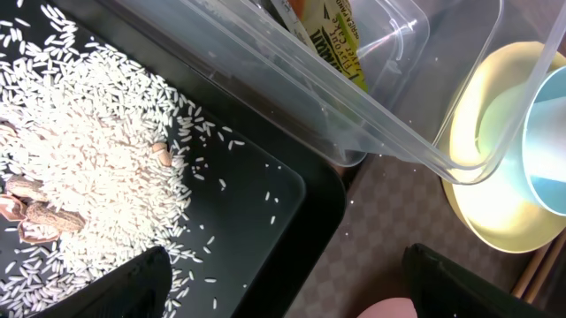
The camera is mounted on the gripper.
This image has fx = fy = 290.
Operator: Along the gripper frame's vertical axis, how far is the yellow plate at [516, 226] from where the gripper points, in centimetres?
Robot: Down by 10.3 centimetres.
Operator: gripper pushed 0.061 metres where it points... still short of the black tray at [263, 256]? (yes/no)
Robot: Yes.
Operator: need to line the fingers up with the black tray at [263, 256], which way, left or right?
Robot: Left.
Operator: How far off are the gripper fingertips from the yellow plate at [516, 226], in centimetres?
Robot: 28.1 centimetres.
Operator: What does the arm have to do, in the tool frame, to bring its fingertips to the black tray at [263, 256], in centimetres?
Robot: Left by 1.4 centimetres, down by 7.9 centimetres, forward by 8.1 centimetres.
